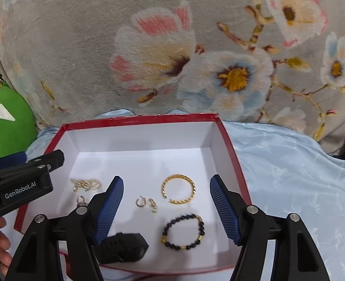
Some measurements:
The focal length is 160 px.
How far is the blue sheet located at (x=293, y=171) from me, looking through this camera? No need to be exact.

28 cm.

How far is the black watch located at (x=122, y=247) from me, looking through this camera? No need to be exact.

15 cm.

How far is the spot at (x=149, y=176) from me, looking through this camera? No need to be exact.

29 cm.

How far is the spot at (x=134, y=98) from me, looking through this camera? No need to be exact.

35 cm.

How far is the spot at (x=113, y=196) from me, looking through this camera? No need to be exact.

9 cm.

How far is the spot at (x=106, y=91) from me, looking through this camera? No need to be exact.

34 cm.

